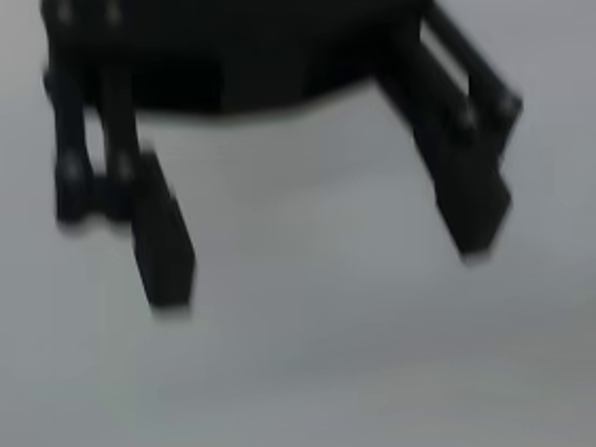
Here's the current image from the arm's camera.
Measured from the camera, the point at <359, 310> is 0.397m away.
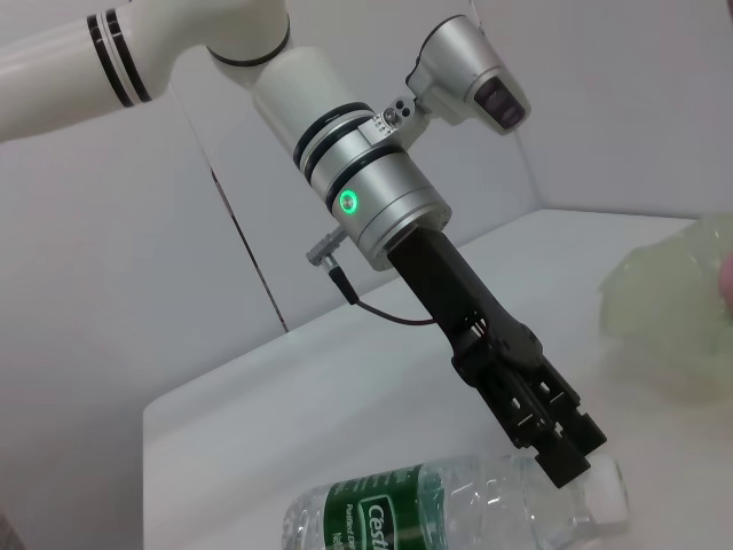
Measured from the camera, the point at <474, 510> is 0.347m away.
